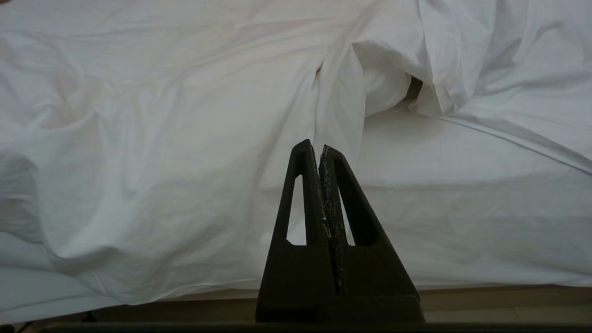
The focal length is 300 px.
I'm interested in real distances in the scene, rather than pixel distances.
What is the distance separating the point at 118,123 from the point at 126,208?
2.85 inches

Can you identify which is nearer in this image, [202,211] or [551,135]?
[202,211]

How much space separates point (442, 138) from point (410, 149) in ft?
0.142

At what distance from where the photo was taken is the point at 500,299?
648 millimetres

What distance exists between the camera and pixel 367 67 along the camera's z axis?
0.278 metres

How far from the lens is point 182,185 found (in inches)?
9.05

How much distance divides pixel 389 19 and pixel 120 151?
26.3cm

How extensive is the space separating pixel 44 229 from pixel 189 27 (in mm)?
417

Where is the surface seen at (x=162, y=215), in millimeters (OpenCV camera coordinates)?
(-108, 38, 238)

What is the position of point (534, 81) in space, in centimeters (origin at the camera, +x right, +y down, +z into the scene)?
(29.4, -10.7, 36.4)

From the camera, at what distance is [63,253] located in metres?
0.242

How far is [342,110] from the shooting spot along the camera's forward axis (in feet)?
0.874

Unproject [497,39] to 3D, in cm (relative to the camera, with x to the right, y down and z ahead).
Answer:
(22.4, -14.4, 33.0)

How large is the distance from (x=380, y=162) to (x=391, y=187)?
29 millimetres

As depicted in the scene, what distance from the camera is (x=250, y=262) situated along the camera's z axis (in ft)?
0.990

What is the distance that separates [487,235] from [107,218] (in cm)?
36.4

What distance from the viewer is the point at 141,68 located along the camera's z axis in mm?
428

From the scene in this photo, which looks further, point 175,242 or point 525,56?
point 525,56

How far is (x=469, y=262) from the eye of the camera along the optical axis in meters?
0.334

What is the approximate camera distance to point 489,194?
0.957 feet

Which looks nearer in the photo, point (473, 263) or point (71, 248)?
point (71, 248)
